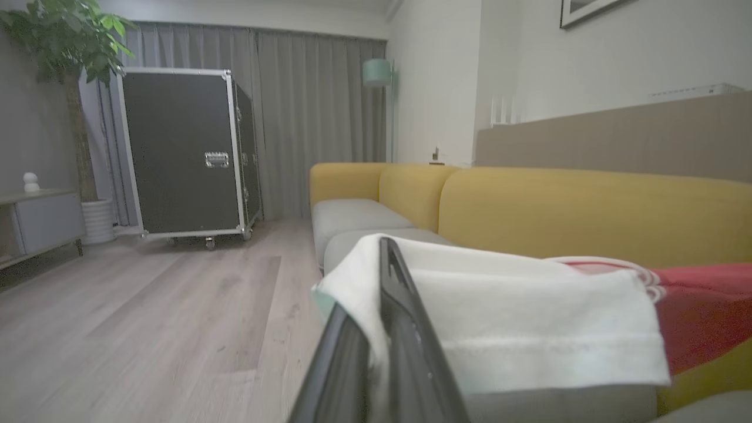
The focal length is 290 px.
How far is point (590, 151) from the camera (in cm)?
102.8
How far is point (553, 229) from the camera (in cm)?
81.4
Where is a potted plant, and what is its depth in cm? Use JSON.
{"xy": [71, 41], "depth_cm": 189.2}
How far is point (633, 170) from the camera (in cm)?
88.6
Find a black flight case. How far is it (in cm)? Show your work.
Location: (183, 153)
Endpoints: (180, 69), (195, 237)
Size in pixels = sqrt((195 - 180)**2 + (237 - 69)**2) = 169 px
True size ~ 116.3 cm
Depth = focal length * true size / size in pixels = 290 * 116.3 / 169 = 199.6 cm
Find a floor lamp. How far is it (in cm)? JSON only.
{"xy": [376, 73], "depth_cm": 274.6}
